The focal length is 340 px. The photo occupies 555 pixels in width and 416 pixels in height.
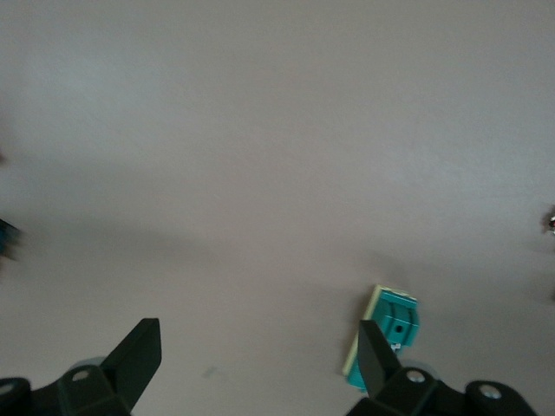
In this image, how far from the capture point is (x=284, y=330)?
1.350 ft

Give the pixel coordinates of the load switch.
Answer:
(388, 333)

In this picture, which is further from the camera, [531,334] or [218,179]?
[531,334]

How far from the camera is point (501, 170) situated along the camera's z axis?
0.394 m

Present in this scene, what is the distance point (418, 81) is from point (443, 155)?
0.090 metres

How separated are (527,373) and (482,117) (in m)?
0.329

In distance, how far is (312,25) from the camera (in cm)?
36.8

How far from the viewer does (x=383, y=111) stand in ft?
1.252

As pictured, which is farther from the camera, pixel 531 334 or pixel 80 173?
pixel 531 334

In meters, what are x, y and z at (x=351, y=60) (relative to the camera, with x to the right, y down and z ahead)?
(0.080, -0.169, 0.374)

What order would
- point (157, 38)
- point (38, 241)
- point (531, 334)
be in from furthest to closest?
point (531, 334) → point (38, 241) → point (157, 38)

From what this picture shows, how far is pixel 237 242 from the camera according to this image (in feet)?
1.301

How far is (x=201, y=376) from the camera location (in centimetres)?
41.6

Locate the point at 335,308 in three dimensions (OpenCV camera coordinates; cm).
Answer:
(6.7, 11.8, 41.0)

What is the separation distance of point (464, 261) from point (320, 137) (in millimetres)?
231

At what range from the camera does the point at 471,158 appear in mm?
391

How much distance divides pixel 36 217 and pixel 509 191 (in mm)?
557

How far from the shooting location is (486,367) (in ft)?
1.391
